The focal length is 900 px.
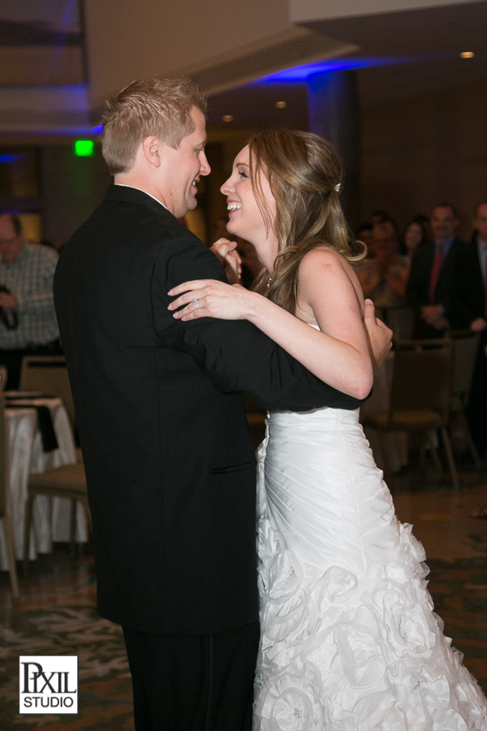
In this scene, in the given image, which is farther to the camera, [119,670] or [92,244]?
[119,670]

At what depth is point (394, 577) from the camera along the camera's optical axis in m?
2.01

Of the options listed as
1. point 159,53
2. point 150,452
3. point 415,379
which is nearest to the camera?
point 150,452

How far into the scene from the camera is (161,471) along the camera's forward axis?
170 centimetres

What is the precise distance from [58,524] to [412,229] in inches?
187

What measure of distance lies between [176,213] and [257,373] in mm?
429

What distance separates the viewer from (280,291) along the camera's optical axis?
206cm

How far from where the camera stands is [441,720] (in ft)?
6.52

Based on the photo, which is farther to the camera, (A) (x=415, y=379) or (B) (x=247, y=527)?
(A) (x=415, y=379)

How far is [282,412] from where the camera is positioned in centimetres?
213

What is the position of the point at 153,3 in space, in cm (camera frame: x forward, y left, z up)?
(895, 90, 361)

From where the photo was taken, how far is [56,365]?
223 inches

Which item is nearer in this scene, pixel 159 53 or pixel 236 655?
pixel 236 655

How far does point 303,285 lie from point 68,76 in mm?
9584

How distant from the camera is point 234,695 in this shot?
5.80ft

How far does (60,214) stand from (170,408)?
12.5 metres

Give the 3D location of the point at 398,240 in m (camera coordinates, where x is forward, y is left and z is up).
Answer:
(7.98, -1.38, 1.12)

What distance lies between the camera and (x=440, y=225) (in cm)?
730

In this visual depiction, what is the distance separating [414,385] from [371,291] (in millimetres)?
1577

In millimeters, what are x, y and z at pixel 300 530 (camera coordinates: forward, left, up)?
(2045, -131, -377)

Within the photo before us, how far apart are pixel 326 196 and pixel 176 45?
7.08m

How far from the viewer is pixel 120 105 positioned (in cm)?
174

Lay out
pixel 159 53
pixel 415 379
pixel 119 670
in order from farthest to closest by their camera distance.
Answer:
1. pixel 159 53
2. pixel 415 379
3. pixel 119 670
